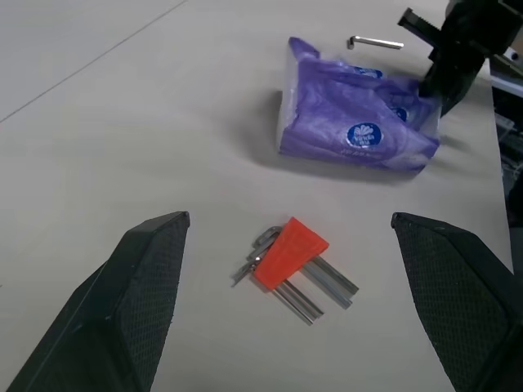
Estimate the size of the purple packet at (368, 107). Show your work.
Physical size ~ 12.5 cm
Edge pixels: (284, 95), (438, 118)
Size in pixels = sqrt((438 - 284)**2 + (118 - 95)**2) = 156 px
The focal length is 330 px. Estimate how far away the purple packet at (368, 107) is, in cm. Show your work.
Depth = focal length * physical size / size in pixels = 330 * 12.5 / 156 = 26.4 cm
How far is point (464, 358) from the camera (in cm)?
6.8
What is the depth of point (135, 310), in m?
0.063
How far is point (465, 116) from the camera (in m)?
0.330
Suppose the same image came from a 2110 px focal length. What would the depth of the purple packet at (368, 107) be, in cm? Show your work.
Depth = focal length * physical size / size in pixels = 2110 * 12.5 / 156 = 169.1 cm
